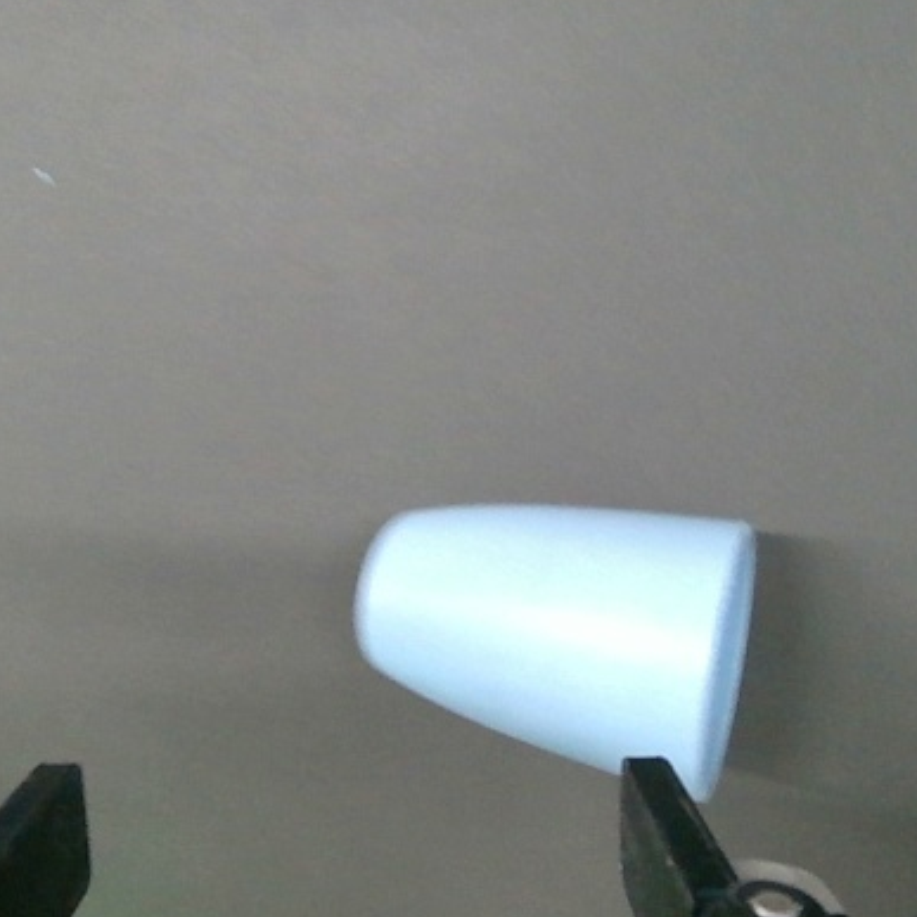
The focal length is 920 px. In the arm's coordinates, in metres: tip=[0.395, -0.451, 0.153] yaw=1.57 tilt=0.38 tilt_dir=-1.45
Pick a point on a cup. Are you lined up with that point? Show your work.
Cup: pixel (562, 650)
Going straight down, the gripper lands at: (506, 653)
Error right in the image ≈ 0.017 m
Error up in the image ≈ 0.004 m
Image right, in the arm's axes = (cos(yaw), sin(yaw)) = (cos(1.57), sin(1.57)) = (0.001, 1.000)
Image up, in the arm's axes = (-sin(yaw), cos(yaw)) = (-1.000, 0.001)
Move = error right × image right + error up × image up = 0.017 × (0.001, 1.000) + 0.004 × (-1.000, 0.001) = (-0.004, 0.017) m
Target = tip + move = (0.395, -0.451) + (-0.004, 0.017) = (0.391, -0.434) m
Distance to move = √((-0.004)² + 0.017²) = 0.017 m
Lined up (within 0.02 m)? 0.017 < 0.02, so yes
